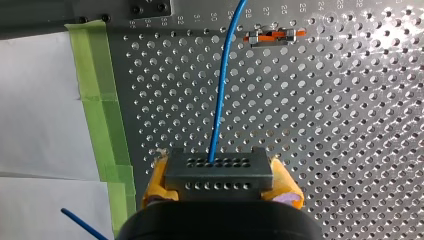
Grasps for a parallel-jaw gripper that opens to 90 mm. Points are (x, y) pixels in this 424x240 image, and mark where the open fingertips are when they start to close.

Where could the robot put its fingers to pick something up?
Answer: [[270, 59], [271, 14]]

